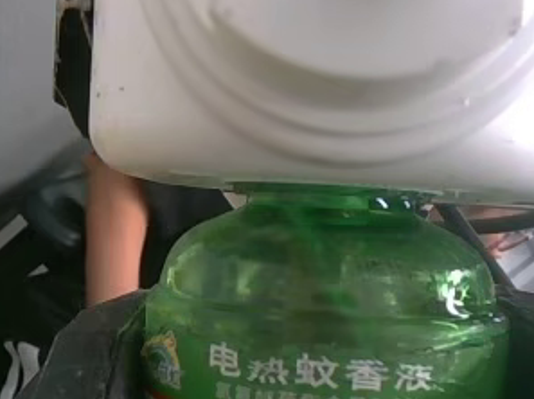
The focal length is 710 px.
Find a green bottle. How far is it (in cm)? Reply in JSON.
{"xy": [328, 336], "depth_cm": 7.1}
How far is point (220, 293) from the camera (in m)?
0.077
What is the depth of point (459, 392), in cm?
7.3
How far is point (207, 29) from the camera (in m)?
0.066
